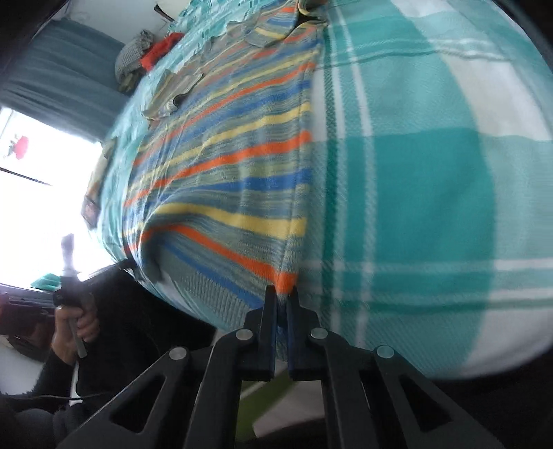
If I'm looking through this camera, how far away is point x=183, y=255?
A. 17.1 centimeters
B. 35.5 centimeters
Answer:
A.
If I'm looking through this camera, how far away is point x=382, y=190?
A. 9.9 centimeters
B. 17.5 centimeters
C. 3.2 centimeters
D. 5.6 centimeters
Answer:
A.
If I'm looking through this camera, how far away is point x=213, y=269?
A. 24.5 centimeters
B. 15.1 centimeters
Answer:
B.
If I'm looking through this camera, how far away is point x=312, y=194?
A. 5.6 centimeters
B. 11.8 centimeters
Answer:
B.
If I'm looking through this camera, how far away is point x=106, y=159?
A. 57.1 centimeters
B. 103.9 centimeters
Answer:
A.
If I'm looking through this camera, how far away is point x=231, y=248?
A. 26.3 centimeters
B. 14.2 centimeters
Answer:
B.
